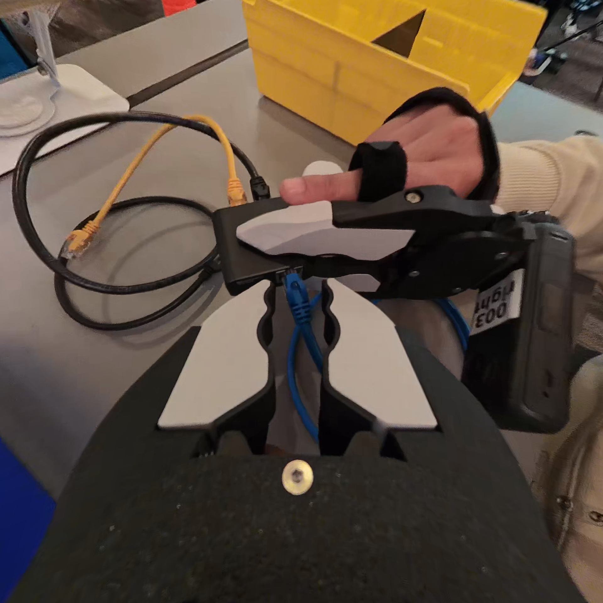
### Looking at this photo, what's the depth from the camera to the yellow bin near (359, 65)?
9.9 inches

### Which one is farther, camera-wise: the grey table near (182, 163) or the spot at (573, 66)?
the spot at (573, 66)

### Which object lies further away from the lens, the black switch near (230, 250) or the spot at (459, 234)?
the black switch near (230, 250)

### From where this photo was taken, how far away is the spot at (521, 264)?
5.2 inches

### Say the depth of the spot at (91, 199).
10.8 inches

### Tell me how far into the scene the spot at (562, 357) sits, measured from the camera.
4.4 inches

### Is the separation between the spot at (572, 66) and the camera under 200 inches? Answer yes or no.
yes

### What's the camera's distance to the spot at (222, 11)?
18.6 inches

